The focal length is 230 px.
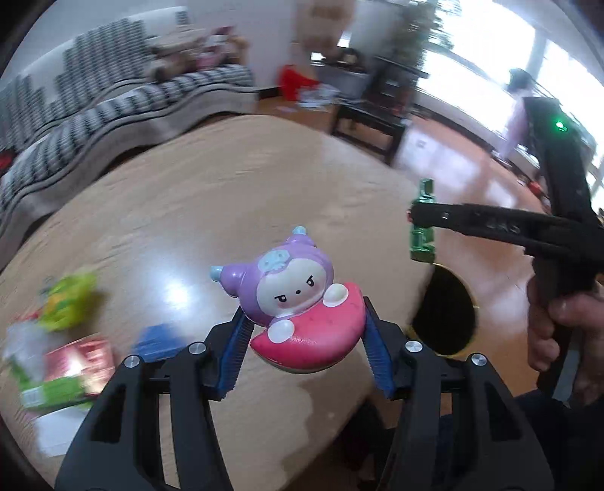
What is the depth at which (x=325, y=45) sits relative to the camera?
1.61 m

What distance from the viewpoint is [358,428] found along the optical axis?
0.45m

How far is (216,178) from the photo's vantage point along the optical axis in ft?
1.09

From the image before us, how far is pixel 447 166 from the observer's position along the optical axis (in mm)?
1536

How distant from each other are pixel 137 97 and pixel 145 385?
0.92 m

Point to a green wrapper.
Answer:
(67, 302)

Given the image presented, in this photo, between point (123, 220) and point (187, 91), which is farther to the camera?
point (187, 91)

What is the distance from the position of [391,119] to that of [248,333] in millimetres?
1441

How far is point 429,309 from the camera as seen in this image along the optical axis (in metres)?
0.61

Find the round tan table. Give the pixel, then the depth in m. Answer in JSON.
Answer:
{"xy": [226, 189], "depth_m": 0.318}

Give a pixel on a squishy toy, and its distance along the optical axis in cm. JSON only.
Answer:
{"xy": [298, 302], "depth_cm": 9.9}

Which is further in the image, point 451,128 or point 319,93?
point 451,128

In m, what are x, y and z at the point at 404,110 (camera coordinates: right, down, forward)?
(0.672, -0.893, 1.254)

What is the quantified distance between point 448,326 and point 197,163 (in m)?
0.74

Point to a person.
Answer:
(517,113)

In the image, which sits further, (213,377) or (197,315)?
(197,315)

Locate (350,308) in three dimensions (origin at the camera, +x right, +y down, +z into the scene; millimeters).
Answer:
(21, 29, 100)

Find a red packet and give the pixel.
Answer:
(83,358)

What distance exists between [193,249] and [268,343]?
0.650ft

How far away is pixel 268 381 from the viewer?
0.575ft

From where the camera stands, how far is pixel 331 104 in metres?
1.95

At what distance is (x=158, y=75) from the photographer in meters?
0.58
